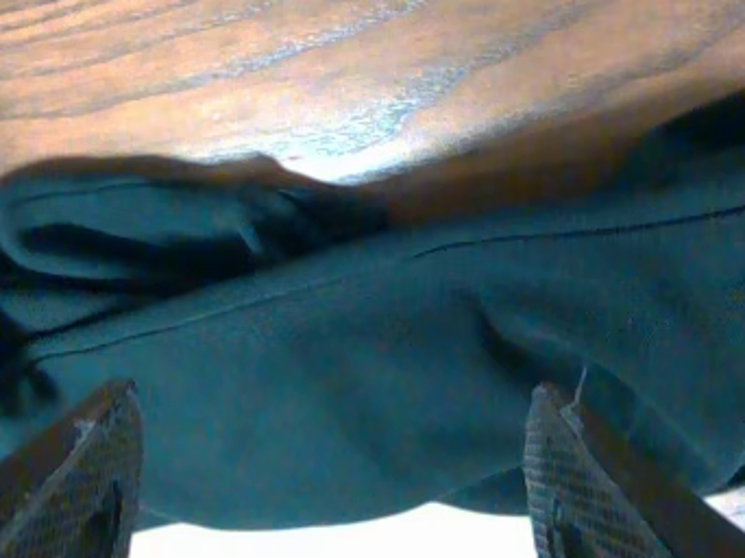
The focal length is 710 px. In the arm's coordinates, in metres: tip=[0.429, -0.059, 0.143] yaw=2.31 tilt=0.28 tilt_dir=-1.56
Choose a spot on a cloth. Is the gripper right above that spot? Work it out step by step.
Cloth: at (334, 343)
Where the gripper would land: (432, 173)
Gap right in the picture ≈ -0.030 m
Gap up in the picture ≈ -0.058 m
Picture right, in the arm's axes = (cos(yaw), sin(yaw)) = (cos(2.31), sin(2.31)) = (-0.674, 0.739)
Picture up, in the arm's axes = (-sin(yaw), cos(yaw)) = (-0.739, -0.674)
Move = gap right × picture right + gap up × picture up = -0.030 × (-0.674, 0.739) + (-0.058) × (-0.739, -0.674) = (0.063, 0.017) m
Target = tip + move = (0.429, -0.059) + (0.063, 0.017) = (0.492, -0.042) m
Length of the move = √(0.063² + 0.017²) = 0.065 m
Lined up (within 0.02 m)? 0.065 ≥ 0.02, so no
